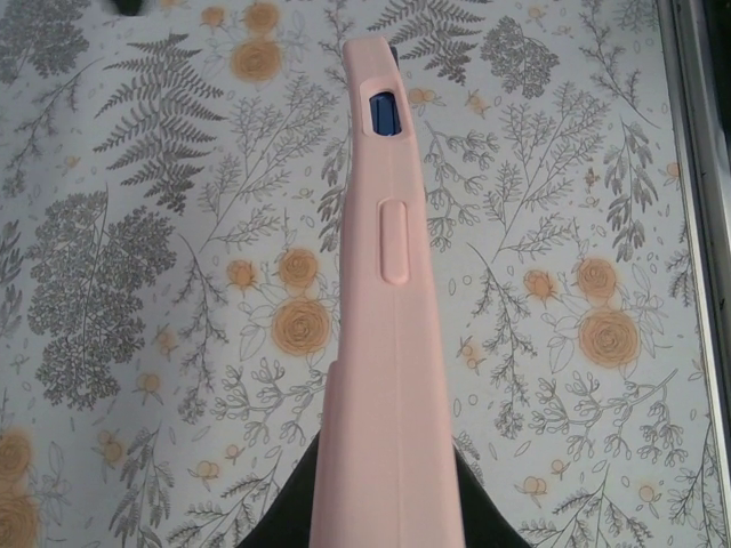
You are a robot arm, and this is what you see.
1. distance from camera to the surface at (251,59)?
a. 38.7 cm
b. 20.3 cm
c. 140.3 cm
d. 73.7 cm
a.
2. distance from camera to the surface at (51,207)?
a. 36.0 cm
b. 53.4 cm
a.
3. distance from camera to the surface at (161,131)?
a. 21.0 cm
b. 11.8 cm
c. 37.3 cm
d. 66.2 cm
c.
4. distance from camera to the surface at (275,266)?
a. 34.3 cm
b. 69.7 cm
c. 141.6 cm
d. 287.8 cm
a.
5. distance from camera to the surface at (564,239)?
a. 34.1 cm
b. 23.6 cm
a.
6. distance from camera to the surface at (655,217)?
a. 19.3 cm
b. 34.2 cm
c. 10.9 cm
b.
